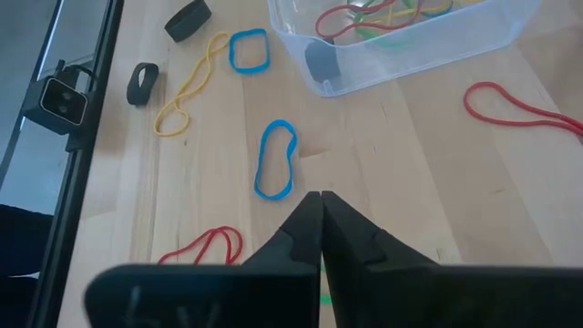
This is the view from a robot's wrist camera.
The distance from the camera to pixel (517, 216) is 18.5 centimetres.
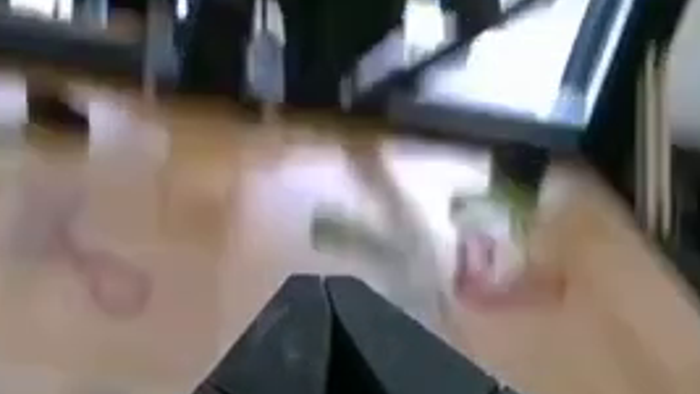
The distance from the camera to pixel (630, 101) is 76.3 centimetres.
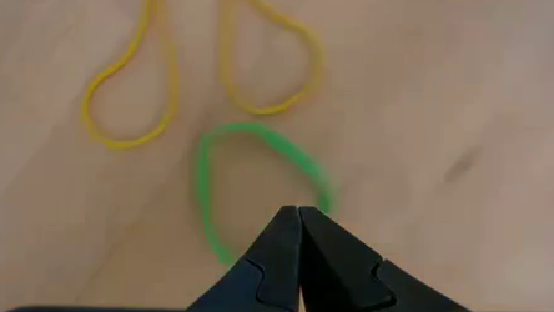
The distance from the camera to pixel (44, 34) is 14.5 centimetres.
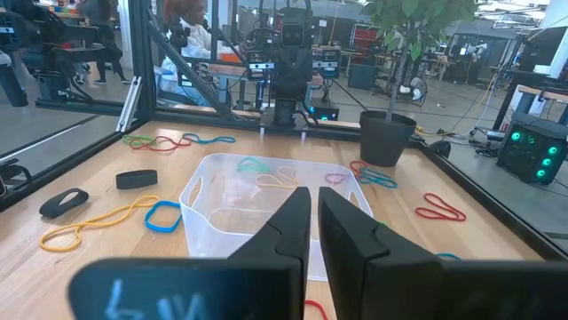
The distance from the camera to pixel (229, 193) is 41.2 centimetres.
